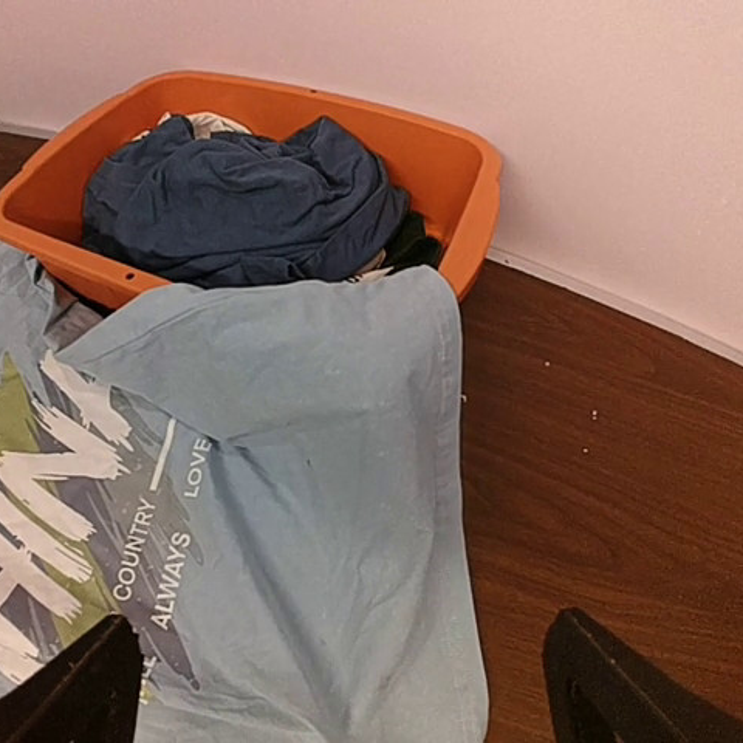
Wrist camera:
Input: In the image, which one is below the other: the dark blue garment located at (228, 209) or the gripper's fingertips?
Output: The gripper's fingertips appear below the dark blue garment located at (228, 209) in the image.
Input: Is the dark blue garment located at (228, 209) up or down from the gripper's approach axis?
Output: Go up.
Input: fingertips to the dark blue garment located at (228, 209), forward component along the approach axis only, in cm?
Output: The dark blue garment located at (228, 209): 35.9cm.
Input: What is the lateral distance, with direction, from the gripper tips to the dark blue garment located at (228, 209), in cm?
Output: Looks like 8.8cm left.
